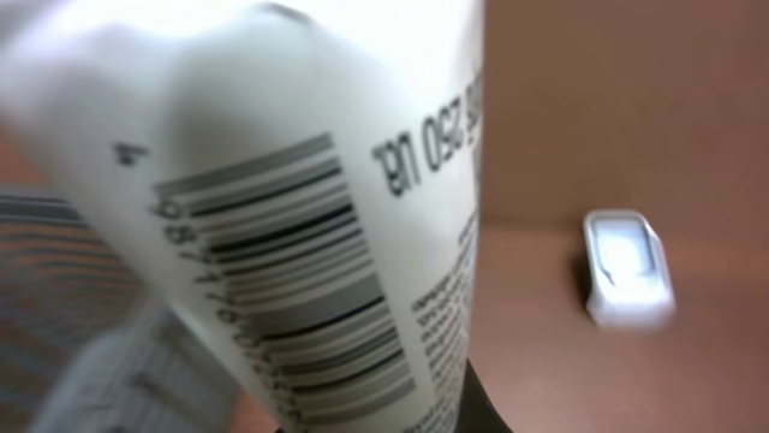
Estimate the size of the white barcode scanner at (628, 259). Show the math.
Actual size: about 16.0 cm
Edges: (627, 211), (631, 327)
Size in pixels = sqrt((631 - 627)^2 + (327 - 211)^2) = 116 px
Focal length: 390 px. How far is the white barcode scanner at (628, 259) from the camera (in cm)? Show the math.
Distance from the camera = focal length * actual size / size in pixels = 390 * 16.0 / 116 = 53.8 cm
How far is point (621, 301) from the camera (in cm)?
51.5
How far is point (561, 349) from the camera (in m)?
0.51
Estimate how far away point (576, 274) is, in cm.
58.1
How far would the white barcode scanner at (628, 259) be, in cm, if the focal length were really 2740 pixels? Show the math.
Distance from the camera = focal length * actual size / size in pixels = 2740 * 16.0 / 116 = 377.9 cm
